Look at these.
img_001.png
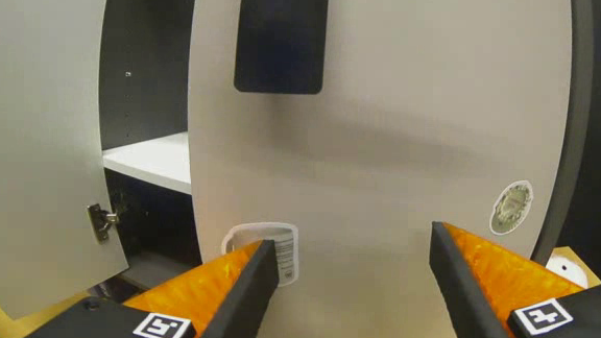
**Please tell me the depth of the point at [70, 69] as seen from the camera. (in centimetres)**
29.6

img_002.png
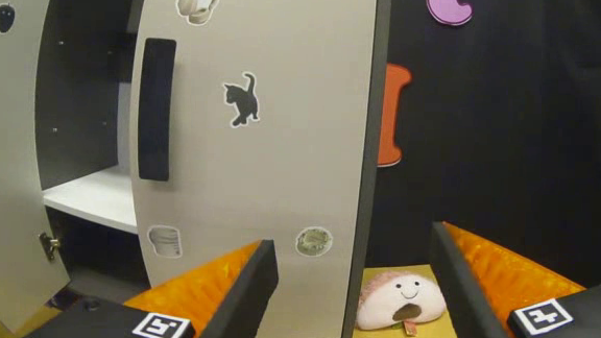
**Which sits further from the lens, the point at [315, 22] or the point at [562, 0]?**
point at [562, 0]

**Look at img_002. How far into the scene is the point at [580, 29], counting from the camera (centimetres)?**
66.7

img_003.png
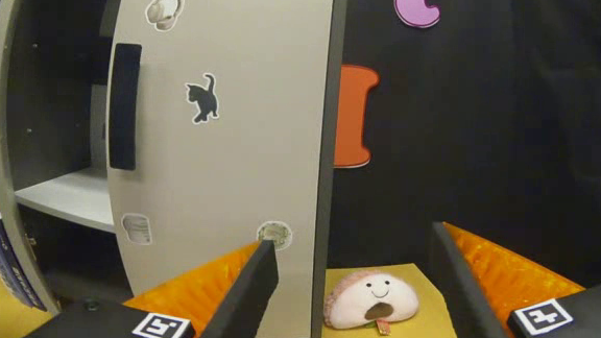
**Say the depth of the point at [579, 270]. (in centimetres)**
69.4

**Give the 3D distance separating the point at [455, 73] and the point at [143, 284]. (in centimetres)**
98.3

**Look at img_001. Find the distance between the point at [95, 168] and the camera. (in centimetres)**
36.5

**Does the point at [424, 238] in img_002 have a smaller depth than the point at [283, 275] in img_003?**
No.

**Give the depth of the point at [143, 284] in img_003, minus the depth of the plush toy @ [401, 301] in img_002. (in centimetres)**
-23.6

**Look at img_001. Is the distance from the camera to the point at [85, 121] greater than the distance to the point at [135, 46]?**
No.

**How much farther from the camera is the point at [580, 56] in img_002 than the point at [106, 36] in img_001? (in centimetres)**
35.4

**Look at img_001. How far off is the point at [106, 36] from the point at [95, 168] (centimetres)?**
18.4

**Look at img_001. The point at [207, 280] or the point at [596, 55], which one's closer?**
point at [207, 280]

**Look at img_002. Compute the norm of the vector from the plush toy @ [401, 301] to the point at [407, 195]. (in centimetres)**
38.1

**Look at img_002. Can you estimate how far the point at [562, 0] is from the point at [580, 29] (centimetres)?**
14.4

